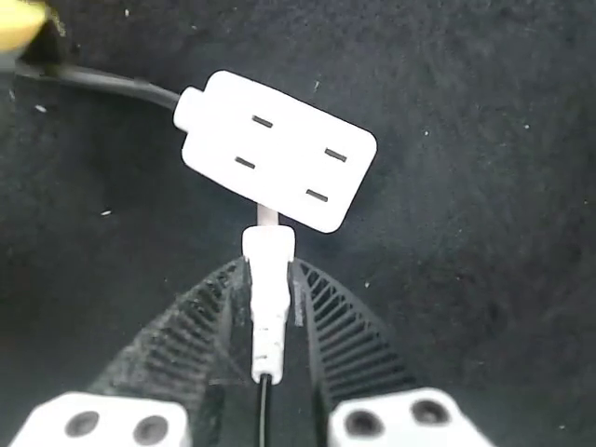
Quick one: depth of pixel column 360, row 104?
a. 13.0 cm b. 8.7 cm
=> a
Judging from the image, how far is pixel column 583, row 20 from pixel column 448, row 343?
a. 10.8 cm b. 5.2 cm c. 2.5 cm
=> a
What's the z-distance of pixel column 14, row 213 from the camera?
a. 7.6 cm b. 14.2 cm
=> b
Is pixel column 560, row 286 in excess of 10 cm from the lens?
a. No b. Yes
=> b
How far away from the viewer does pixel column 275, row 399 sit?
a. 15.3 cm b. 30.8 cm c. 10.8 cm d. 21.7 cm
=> a
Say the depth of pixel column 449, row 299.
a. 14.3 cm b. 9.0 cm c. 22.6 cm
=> a
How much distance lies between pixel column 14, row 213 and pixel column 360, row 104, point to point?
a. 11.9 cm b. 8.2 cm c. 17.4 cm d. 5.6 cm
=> a
